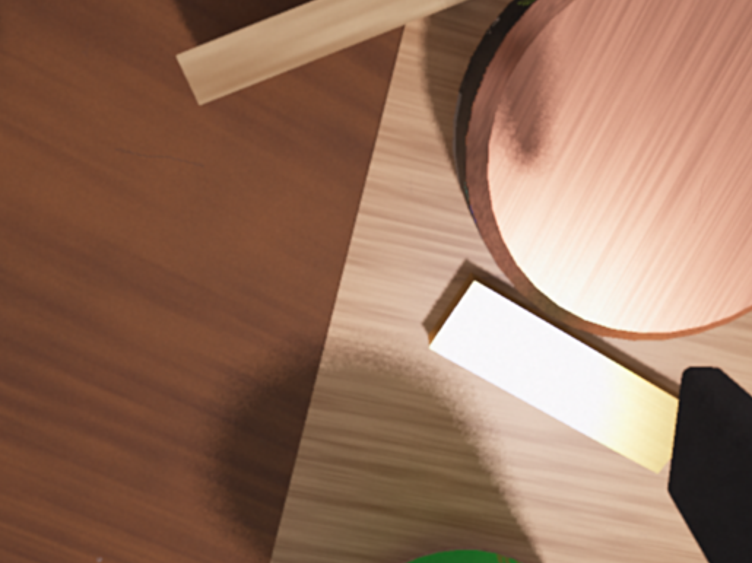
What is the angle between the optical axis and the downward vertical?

21°.

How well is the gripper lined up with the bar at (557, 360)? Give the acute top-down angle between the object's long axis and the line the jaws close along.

31°.

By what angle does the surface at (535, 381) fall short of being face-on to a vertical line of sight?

0°.

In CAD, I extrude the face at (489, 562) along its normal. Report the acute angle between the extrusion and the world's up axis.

90°.

